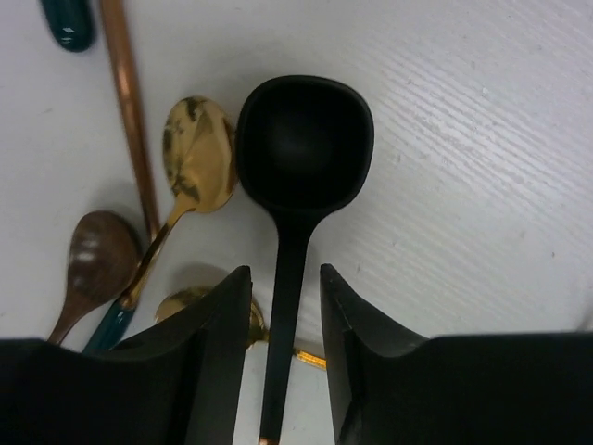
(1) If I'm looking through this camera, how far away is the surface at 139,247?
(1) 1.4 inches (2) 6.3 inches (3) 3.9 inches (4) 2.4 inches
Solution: (2) 6.3 inches
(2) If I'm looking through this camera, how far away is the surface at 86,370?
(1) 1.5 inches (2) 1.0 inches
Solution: (1) 1.5 inches
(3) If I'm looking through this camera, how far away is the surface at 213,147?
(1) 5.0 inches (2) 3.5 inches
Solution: (1) 5.0 inches
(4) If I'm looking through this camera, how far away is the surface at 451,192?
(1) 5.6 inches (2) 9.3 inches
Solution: (1) 5.6 inches
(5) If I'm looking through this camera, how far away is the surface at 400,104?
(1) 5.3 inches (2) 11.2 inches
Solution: (1) 5.3 inches
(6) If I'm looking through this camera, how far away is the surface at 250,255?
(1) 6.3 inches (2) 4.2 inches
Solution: (1) 6.3 inches
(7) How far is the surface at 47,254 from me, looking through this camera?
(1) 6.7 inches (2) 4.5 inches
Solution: (1) 6.7 inches
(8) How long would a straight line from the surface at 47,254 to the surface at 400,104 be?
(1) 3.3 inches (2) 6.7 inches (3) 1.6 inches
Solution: (2) 6.7 inches
